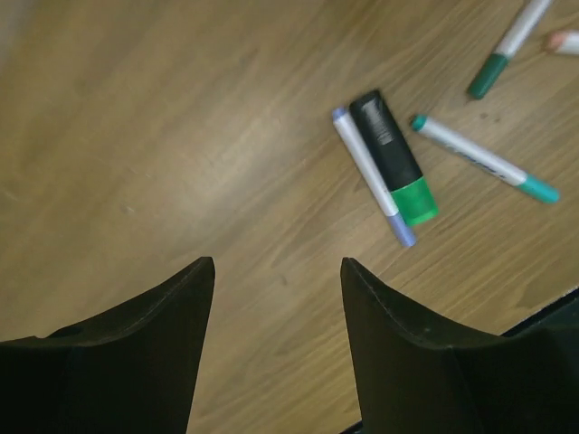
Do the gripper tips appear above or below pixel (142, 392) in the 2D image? above
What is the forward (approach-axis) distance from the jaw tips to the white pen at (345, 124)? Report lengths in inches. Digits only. 5.8
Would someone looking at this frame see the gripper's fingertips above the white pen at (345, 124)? no
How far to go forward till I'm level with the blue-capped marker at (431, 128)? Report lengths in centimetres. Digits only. 13.7
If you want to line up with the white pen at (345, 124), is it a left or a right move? right
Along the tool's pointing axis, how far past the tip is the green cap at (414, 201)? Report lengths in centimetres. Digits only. 10.3
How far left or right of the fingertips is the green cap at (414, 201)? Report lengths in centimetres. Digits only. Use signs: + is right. 10.0
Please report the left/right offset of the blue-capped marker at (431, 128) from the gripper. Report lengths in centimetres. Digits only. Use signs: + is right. 10.9
